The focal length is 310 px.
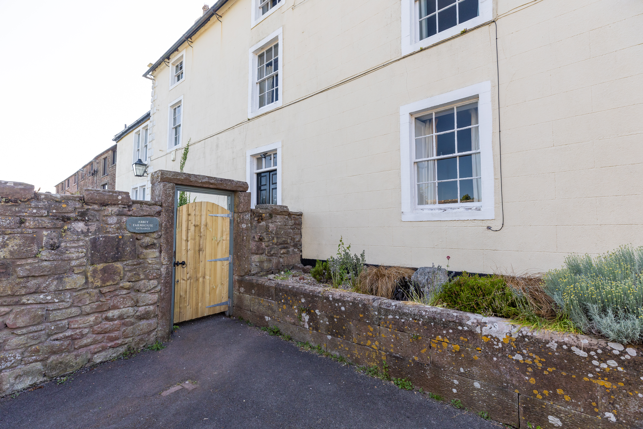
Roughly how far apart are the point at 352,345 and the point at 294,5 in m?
7.40

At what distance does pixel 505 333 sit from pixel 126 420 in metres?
3.26

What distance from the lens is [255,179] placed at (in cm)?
799

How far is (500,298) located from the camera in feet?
9.70

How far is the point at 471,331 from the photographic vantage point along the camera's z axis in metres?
2.67

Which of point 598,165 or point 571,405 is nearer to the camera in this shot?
point 571,405

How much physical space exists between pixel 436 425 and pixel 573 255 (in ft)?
8.67

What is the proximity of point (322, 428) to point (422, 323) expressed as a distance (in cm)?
127

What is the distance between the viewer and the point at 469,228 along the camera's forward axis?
4414 millimetres

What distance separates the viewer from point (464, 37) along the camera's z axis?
4609 mm

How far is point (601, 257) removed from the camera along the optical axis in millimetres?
3518

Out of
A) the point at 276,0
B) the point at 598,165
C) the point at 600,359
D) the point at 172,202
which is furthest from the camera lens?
the point at 276,0

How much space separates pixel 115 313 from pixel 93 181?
66.1 feet

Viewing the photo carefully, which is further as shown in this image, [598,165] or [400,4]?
[400,4]

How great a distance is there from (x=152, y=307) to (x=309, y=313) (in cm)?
212

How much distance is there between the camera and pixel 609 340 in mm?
2137

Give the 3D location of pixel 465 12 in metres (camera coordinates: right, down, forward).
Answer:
(2.23, -3.13, 4.77)

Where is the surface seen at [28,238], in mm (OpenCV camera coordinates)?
(-3035, 251, 3191)

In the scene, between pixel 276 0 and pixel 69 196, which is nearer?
pixel 69 196

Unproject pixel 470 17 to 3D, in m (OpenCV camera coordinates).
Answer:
(2.29, -3.03, 4.73)

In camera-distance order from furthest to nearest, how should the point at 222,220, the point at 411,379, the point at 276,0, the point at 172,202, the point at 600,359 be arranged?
the point at 276,0
the point at 222,220
the point at 172,202
the point at 411,379
the point at 600,359

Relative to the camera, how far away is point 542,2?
13.2 feet

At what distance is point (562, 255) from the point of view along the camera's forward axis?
12.4 ft
